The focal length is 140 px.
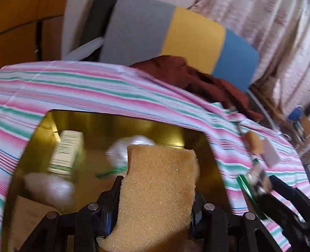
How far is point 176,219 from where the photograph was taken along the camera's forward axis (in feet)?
0.238

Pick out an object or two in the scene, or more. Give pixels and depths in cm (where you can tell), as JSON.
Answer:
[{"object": "packet", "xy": [254, 178]}, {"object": "open gold box", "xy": [40, 139], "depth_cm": 15.9}, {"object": "green-and-white carton", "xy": [67, 152], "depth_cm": 16.2}, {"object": "tan sponge", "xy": [155, 200], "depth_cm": 8.0}]

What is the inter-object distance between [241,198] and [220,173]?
0.114 m

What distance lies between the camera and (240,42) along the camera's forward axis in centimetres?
79.7

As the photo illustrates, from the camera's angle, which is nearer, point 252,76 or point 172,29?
point 172,29

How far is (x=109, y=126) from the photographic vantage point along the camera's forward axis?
218 mm

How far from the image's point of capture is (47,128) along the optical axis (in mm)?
180

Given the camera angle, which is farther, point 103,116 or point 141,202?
point 103,116

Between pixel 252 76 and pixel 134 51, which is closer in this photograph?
pixel 134 51

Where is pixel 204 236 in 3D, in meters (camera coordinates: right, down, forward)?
(0.030, 0.063, 0.062)

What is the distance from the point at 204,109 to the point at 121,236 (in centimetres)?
39.9

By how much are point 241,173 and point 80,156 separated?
0.321 m

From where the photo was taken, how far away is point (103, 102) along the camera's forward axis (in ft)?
0.968

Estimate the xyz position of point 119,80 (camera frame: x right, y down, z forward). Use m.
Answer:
(-0.096, -0.124, 0.369)

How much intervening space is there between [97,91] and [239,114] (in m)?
0.425

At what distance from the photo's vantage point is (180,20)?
721 millimetres

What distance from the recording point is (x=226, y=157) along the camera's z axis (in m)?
0.299

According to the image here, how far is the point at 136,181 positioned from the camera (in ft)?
0.286
